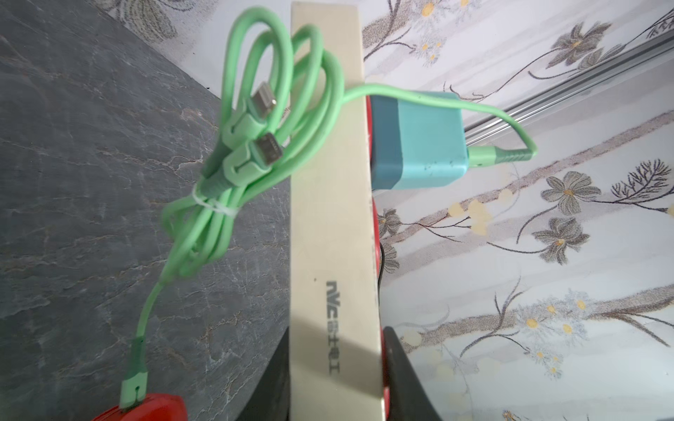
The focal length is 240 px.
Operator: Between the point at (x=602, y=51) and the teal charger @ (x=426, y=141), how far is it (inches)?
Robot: 30.3 inches
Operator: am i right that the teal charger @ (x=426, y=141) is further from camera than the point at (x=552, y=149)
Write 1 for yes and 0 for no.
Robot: 0
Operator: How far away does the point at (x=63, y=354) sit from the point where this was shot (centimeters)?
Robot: 12.8 centimeters
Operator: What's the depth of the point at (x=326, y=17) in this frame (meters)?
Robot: 0.090 meters
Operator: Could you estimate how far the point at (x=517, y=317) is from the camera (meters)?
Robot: 0.535 meters
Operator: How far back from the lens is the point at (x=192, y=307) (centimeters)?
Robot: 19.7 centimeters
